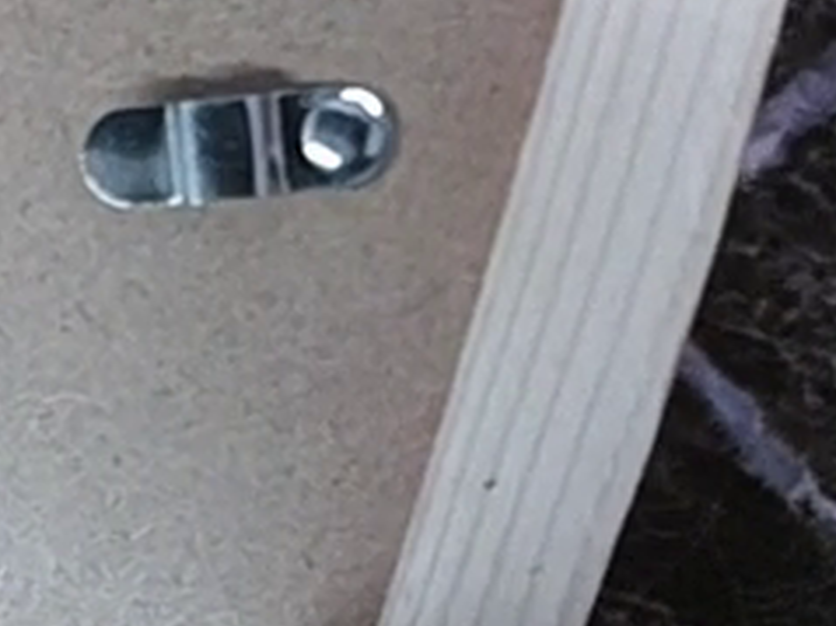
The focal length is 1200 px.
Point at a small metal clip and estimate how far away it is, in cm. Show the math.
Pixel: (306, 138)
Opposite edges: (82, 164), (398, 128)
Span in the image = sqrt((398 - 82)^2 + (164 - 128)^2) = 318 px
Real span: about 2.6 cm
Distance = focal length * real span / span in the image = 1200 * 2.6 / 318 = 9.8 cm
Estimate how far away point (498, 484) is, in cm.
8.7
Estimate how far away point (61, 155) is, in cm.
9.4
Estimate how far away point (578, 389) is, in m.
0.085
